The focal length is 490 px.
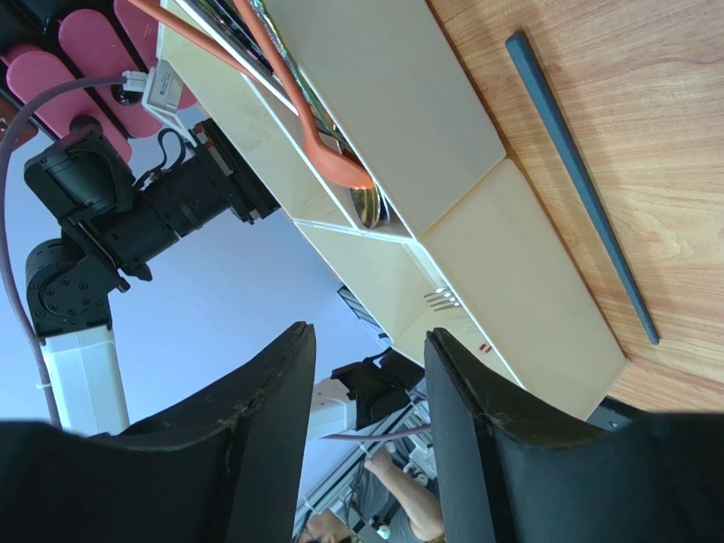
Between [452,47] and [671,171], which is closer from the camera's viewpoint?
[671,171]

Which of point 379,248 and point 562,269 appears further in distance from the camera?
point 379,248

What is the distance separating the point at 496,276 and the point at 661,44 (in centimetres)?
13.4

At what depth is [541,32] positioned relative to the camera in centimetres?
18.9

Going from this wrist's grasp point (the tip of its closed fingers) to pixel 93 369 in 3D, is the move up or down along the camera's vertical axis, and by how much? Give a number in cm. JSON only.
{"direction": "down", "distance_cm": 7.1}

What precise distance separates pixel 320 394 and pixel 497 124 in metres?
0.477

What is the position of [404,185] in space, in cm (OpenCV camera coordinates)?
(2.1, -4.1, 23.3)

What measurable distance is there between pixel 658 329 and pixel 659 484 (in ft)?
0.912

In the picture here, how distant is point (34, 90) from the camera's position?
0.452 metres

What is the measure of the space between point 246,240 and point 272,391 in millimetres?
854

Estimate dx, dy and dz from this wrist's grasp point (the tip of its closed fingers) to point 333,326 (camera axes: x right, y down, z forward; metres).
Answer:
(-0.060, 0.097, 0.866)

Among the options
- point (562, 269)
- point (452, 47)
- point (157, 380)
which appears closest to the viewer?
point (452, 47)

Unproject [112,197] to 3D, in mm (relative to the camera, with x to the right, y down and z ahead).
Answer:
(-207, -61, 404)

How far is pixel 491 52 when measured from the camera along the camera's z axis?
0.710ft

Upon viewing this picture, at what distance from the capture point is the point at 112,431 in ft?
1.506

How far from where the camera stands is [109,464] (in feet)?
0.133

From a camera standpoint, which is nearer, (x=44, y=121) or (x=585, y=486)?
(x=585, y=486)

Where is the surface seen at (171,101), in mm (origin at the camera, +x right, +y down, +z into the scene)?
(-162, -145, 414)

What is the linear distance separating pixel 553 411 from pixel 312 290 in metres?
0.916

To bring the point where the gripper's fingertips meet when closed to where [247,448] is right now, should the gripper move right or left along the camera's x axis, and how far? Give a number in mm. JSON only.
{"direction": "left", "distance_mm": 18}

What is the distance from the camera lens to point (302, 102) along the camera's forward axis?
226 mm

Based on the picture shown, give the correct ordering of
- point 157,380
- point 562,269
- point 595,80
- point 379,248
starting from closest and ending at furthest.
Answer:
point 595,80, point 562,269, point 379,248, point 157,380

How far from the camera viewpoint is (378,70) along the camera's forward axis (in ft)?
0.724

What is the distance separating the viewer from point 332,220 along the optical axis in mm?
332

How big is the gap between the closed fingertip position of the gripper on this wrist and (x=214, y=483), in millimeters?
95

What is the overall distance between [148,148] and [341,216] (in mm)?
641

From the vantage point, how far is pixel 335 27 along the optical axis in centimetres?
21.0
